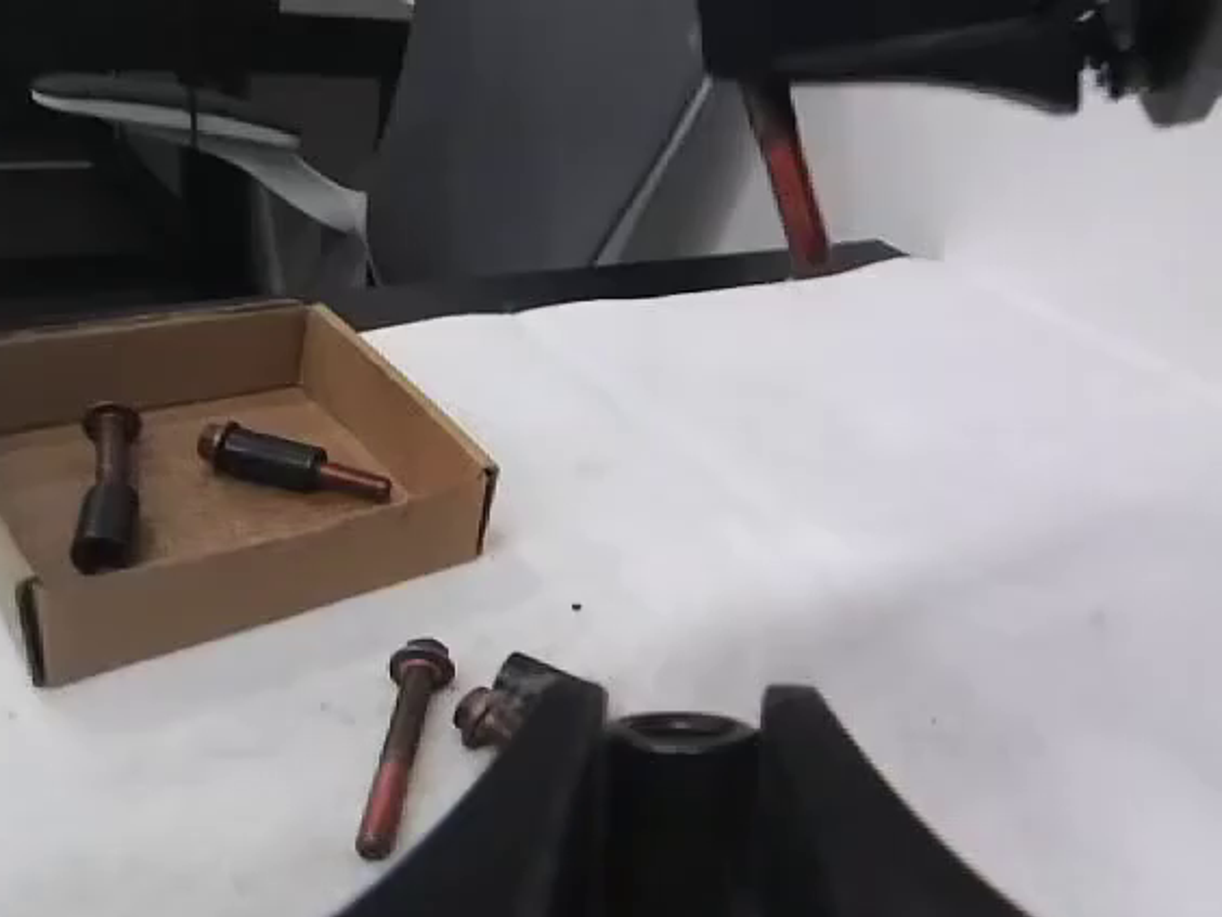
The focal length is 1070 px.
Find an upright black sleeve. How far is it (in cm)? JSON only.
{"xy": [677, 866], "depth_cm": 10.3}
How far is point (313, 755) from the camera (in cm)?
31.0
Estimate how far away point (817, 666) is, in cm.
38.4
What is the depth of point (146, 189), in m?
2.347
